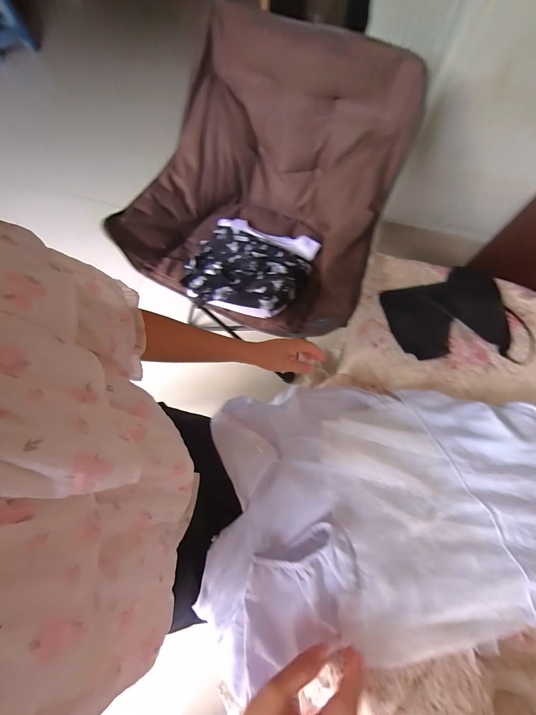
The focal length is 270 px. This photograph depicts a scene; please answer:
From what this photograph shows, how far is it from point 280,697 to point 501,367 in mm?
570

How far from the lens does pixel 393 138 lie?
53.6 centimetres

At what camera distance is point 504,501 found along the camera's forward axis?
37.5cm

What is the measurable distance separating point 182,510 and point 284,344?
0.942 feet

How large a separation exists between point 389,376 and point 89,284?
48.9 centimetres

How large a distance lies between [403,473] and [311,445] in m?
0.13

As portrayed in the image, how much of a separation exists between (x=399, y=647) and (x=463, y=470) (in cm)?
22.8

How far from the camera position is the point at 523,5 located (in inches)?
19.02

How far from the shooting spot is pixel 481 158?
2.401 ft

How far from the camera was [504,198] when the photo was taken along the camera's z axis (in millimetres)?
768

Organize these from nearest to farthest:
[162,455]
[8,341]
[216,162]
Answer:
[8,341] < [162,455] < [216,162]

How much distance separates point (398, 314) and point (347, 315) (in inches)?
4.41

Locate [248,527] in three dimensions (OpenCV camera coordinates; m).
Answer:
(-0.029, 0.249, 0.397)

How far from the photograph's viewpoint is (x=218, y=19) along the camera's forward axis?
493mm

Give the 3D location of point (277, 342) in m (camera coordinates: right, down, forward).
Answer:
(0.017, -0.027, 0.481)

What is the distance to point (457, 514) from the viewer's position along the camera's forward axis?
0.37 m

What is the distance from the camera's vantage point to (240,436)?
437 mm

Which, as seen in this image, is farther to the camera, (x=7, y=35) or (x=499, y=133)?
(x=7, y=35)

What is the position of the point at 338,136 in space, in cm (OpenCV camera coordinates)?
(15.5, -48.4, 59.3)

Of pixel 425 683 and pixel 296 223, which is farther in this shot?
pixel 296 223

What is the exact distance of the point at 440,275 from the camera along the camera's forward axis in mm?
595

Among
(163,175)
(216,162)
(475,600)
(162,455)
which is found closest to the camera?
(162,455)

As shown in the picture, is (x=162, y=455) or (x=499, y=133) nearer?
(x=162, y=455)
